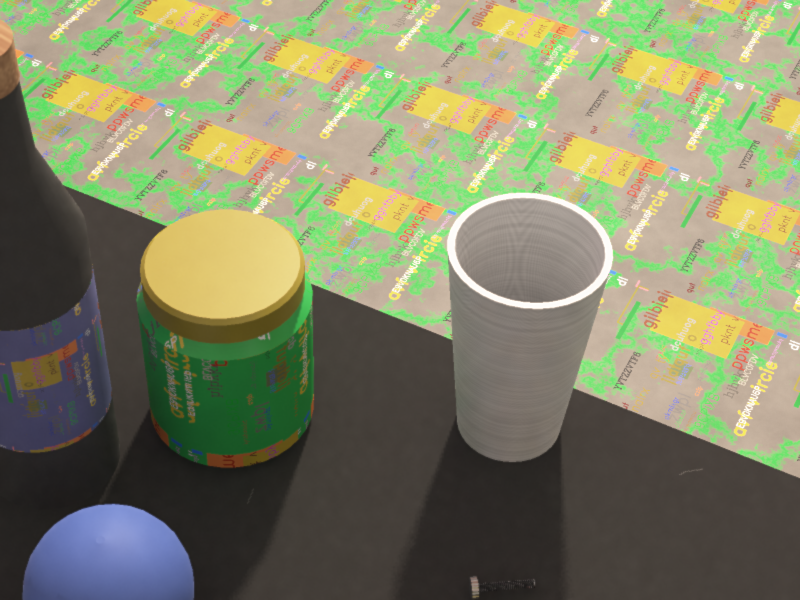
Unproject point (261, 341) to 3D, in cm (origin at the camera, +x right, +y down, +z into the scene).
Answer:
(-5.7, 1.7, 66.2)

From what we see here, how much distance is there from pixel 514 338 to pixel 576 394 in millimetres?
111

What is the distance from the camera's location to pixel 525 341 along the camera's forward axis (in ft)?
2.147

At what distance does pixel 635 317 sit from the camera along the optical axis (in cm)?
186.4

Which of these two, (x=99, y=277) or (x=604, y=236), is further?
(x=99, y=277)

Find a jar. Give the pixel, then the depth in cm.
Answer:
(227,337), 65.3 cm

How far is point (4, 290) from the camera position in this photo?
60.0 cm

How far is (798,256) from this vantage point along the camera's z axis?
1.944 metres

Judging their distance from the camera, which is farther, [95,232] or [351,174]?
[351,174]

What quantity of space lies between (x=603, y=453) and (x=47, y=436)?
24.9 cm

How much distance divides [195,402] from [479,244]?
140mm

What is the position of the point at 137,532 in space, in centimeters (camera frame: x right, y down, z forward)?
(-10.1, 9.0, 61.5)

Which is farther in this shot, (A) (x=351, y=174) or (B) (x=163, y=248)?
(A) (x=351, y=174)

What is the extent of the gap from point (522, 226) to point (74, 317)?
0.644 ft

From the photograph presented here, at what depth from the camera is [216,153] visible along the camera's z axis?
2.043 meters

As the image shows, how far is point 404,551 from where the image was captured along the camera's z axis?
689mm

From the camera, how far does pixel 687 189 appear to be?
2023 millimetres

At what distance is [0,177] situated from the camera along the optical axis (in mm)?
579
